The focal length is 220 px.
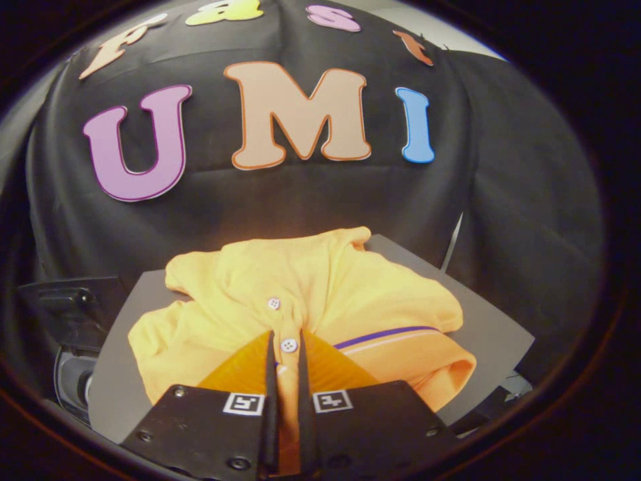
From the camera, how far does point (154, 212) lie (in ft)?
1.30

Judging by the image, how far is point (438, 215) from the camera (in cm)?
66.3

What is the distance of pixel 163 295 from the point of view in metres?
0.19

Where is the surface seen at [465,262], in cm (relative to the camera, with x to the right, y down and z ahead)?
(66.2, 10.1, 83.0)

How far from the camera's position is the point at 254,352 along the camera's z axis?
10.1 cm

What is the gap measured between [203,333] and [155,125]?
46.8 cm

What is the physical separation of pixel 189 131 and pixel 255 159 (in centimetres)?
16.3

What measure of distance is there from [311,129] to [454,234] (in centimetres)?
68.2

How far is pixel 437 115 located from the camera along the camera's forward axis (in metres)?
0.49

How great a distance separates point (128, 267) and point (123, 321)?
16.90 inches

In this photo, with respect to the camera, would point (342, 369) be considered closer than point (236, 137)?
Yes

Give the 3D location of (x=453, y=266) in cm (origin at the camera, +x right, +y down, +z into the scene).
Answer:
(60.0, 12.1, 84.1)

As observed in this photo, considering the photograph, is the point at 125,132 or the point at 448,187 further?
the point at 448,187

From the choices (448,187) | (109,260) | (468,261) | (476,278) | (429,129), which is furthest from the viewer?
(476,278)

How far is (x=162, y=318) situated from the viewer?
130 millimetres

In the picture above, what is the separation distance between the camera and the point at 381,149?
1.608ft

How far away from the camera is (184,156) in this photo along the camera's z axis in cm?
35.8

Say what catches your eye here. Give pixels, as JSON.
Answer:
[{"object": "yellow shirt", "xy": [318, 300]}, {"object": "grey board", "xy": [498, 333]}]
